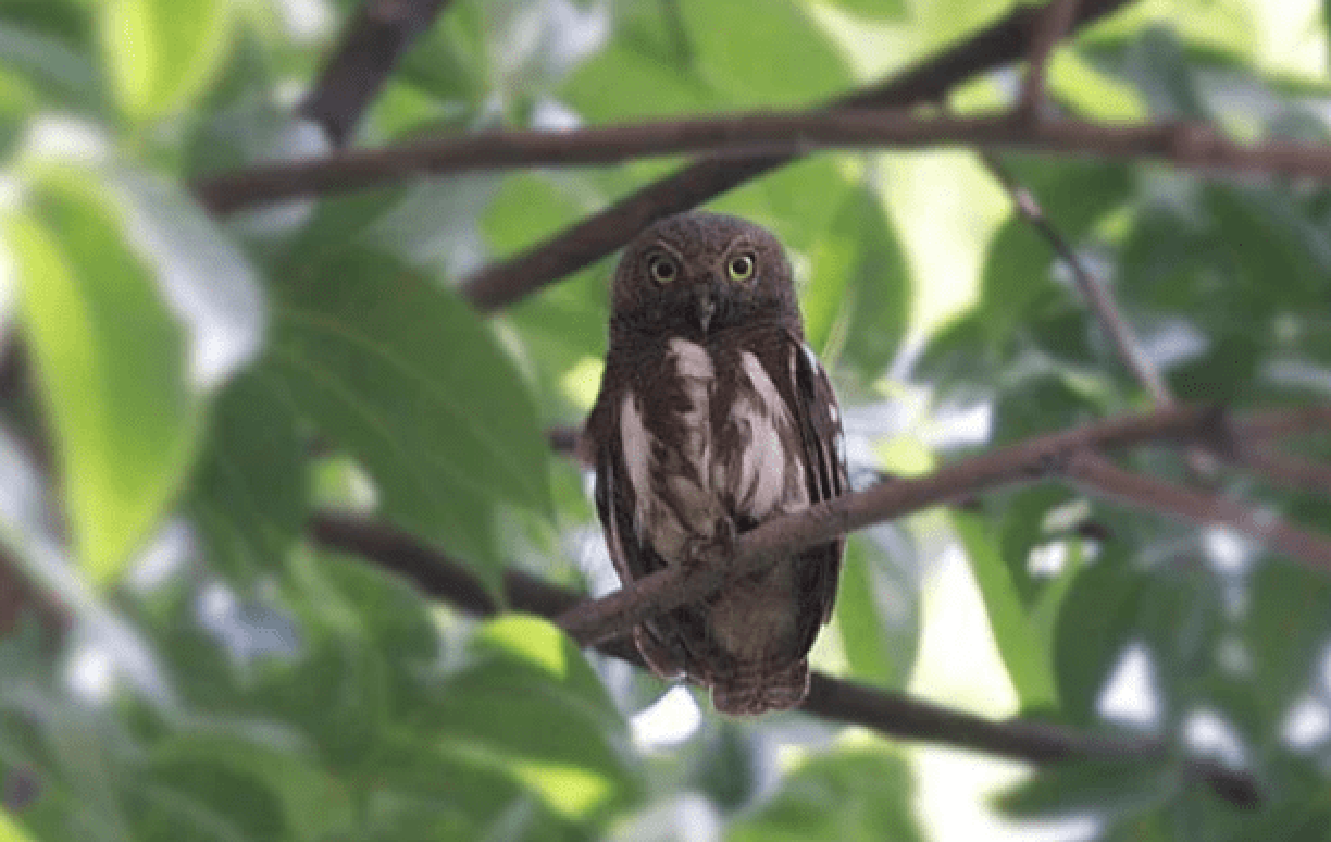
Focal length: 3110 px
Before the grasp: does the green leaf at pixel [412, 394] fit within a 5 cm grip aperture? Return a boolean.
False
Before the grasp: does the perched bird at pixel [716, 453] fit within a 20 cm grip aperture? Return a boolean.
True
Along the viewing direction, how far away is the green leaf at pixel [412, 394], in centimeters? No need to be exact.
Roughly 113 cm.
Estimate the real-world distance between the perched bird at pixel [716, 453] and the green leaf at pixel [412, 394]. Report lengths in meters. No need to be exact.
Roughly 0.18 m.
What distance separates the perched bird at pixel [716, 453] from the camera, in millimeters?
Roughly 999 mm.
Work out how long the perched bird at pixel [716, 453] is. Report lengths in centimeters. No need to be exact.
Roughly 15 cm.
